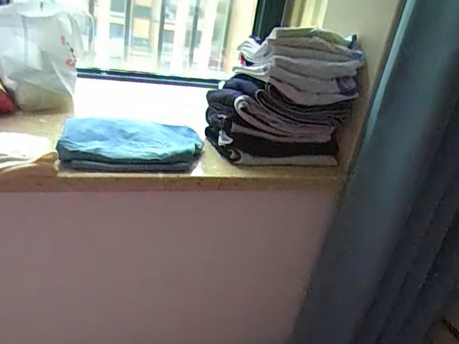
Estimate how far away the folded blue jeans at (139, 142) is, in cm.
90.9
